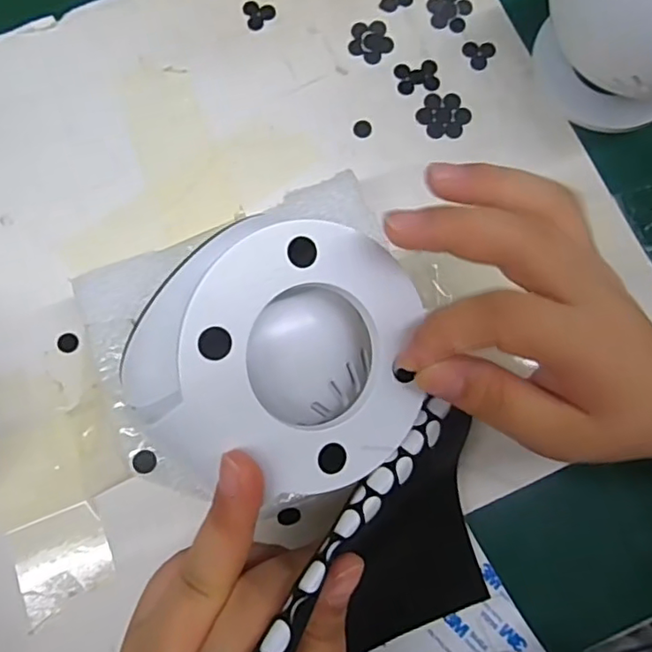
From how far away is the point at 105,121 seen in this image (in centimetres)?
32.7

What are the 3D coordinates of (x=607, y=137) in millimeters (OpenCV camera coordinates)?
(162, -108, 331)

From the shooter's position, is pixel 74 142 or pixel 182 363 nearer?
pixel 182 363

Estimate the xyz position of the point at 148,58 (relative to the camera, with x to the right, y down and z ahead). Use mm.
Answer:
(-103, -155, 334)

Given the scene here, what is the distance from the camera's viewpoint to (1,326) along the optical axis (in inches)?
11.95

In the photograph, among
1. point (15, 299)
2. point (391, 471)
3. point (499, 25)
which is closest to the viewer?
point (391, 471)

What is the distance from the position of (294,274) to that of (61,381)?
0.576ft

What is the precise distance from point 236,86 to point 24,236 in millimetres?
145

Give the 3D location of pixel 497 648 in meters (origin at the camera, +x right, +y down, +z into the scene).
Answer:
(0.081, 0.151, 0.271)

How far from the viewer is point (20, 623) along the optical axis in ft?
0.894

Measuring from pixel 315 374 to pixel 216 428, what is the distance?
0.145 feet

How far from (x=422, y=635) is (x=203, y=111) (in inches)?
11.75

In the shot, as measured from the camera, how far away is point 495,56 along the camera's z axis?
1.117 feet

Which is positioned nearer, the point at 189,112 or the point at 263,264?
the point at 263,264

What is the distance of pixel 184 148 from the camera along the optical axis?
324mm

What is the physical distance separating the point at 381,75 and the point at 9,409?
27.3 cm

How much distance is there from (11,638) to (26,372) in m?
0.126

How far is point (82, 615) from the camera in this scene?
273 millimetres

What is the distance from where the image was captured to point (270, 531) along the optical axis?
0.818 feet

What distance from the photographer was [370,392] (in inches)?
7.63

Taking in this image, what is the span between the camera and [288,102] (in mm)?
330

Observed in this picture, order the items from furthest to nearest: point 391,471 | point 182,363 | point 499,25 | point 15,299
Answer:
point 499,25 > point 15,299 > point 391,471 > point 182,363

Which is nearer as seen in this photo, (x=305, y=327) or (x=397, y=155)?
(x=305, y=327)
